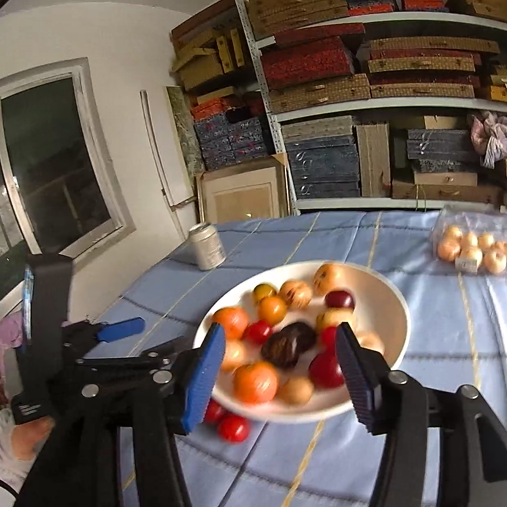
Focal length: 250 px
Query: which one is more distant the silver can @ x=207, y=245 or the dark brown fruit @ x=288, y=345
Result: The silver can.
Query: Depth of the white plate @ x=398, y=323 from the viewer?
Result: 260 mm.
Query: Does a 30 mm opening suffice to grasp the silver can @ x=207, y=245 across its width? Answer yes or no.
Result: No.
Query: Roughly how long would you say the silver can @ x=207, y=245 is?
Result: 100 mm.
